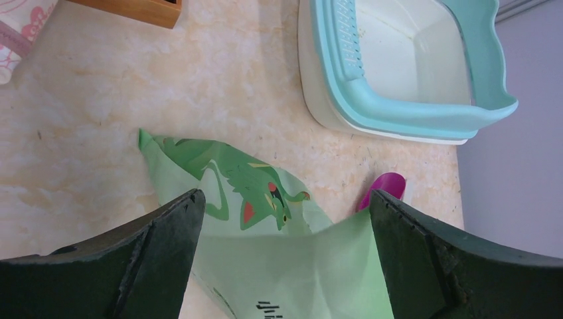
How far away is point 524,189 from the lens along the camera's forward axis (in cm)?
72.5

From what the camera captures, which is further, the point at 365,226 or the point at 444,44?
the point at 444,44

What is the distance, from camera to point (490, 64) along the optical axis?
2.037 ft

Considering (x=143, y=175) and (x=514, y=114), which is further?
(x=514, y=114)

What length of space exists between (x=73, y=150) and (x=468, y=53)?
2.610ft

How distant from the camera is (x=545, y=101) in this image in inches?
27.40

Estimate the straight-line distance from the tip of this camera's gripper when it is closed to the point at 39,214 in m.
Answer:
0.290

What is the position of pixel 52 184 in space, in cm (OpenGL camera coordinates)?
(-24.5, -2.6, -29.8)

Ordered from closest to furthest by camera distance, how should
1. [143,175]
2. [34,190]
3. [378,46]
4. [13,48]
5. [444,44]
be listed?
[13,48]
[34,190]
[143,175]
[378,46]
[444,44]

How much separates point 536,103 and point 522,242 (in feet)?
1.158

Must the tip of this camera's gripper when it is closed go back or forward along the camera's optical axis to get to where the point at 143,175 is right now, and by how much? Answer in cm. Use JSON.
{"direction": "forward", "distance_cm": 19.8}

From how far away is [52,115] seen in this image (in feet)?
0.997

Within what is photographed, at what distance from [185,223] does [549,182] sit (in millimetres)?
882

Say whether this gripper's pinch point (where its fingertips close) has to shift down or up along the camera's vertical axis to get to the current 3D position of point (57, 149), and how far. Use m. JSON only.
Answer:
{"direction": "up", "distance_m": 0.030}

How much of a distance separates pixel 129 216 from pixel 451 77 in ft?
2.434

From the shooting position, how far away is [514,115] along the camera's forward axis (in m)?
0.746

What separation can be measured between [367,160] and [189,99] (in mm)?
362

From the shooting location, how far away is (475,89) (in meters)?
0.659

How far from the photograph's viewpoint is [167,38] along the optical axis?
1.255ft

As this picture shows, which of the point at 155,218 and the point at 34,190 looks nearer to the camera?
the point at 155,218

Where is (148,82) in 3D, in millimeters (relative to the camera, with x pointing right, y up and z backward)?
(-175, 98, -362)

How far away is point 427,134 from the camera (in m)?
0.525

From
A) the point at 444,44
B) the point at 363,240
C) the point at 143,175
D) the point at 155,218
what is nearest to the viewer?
the point at 155,218

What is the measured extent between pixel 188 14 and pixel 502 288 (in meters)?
0.454

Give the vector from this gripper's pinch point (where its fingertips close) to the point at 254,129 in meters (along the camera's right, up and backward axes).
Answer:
(-0.048, 0.065, -0.292)

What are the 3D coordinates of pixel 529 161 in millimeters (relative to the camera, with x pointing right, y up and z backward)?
(617, -4, -718)

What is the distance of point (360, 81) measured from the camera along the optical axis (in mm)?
397
